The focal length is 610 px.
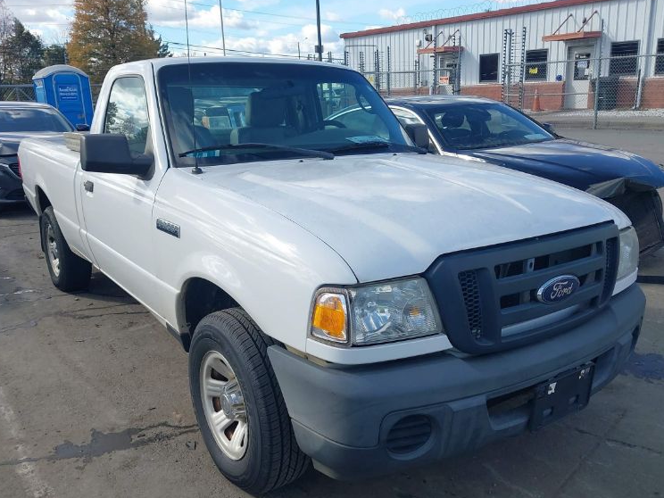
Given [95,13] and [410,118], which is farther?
[95,13]

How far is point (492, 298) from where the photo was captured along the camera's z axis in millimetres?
2284

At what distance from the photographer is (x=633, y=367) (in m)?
4.04

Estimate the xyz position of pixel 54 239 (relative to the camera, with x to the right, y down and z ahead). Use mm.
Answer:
(-2513, -85, 5494)

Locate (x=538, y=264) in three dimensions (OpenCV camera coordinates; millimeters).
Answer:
(847, 64, 2518)

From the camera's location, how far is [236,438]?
2815mm

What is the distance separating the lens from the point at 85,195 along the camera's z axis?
169 inches

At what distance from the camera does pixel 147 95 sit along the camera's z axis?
3.57 m

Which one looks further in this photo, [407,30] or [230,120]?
[407,30]

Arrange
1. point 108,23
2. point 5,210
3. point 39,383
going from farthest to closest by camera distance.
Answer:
point 108,23
point 5,210
point 39,383

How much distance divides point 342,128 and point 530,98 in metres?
27.4

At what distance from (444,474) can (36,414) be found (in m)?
2.37

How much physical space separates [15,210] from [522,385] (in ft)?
32.4

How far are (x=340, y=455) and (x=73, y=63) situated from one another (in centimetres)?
4302

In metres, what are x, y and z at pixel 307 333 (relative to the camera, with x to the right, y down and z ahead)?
(-0.09, 0.31, 2.21)

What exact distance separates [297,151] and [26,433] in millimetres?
2193

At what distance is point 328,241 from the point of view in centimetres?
225

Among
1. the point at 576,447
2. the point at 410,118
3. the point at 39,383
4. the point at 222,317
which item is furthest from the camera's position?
the point at 410,118

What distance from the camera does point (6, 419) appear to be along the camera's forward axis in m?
3.52

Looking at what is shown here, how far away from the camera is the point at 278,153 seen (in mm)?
3493

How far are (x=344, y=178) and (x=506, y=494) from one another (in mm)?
1661

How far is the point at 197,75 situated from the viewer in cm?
361
